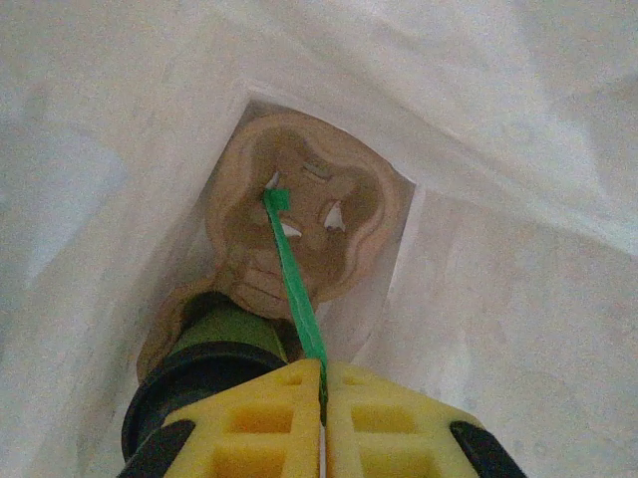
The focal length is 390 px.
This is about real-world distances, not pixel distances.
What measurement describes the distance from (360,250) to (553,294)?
141 millimetres

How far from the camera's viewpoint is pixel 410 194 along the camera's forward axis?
23.6 centimetres

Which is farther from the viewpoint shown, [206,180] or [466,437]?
[206,180]

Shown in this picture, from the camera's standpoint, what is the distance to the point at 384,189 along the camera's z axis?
0.754ft

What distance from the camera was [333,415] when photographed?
6.6 cm

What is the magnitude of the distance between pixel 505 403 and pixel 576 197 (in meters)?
0.07

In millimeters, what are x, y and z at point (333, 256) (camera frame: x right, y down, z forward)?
(11, 12, 266)

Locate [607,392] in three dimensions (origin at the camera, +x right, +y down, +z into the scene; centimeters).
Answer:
(6.7, 3.6, 9.0)

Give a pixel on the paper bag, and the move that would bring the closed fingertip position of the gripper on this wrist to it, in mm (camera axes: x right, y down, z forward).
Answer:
(518, 300), offset (63, -14, 30)

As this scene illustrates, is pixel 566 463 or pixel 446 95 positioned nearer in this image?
pixel 446 95

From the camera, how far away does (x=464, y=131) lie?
0.07 m

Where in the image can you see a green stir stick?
(294, 280)

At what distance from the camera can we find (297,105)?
0.651 ft

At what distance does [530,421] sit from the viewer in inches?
4.19

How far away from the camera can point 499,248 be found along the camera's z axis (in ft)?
0.46

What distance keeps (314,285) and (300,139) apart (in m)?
0.09

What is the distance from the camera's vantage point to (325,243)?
0.28 metres

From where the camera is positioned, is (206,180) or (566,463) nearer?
(566,463)

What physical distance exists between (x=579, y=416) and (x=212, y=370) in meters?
0.14
